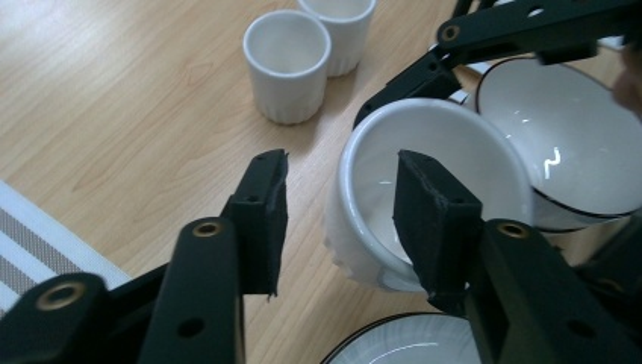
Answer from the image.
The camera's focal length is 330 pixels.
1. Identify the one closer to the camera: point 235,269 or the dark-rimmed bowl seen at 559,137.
point 235,269
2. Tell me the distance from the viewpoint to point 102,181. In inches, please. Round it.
about 10 inches
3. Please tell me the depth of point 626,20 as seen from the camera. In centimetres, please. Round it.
about 9 centimetres
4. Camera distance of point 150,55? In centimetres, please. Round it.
about 30 centimetres
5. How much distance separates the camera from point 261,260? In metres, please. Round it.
about 0.08 metres
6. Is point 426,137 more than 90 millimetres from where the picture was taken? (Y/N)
Y
